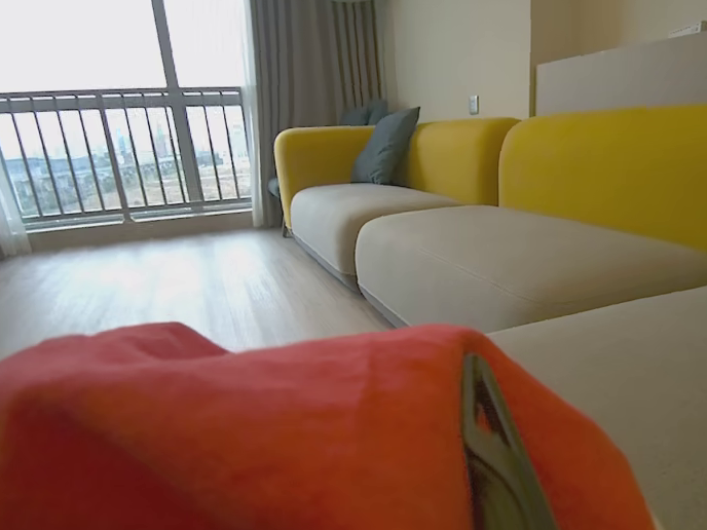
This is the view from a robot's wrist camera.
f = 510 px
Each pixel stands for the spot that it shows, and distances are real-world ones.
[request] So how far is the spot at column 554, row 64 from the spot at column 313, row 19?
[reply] 214 cm
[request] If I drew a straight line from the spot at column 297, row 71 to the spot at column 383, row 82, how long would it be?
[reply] 62 cm
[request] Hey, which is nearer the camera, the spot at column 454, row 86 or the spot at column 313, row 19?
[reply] The spot at column 454, row 86
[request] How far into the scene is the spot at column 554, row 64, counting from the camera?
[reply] 201 cm
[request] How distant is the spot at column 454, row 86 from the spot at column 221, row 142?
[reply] 183 cm
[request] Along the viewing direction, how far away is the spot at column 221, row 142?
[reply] 389 cm
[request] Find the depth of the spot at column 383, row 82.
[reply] 383 cm
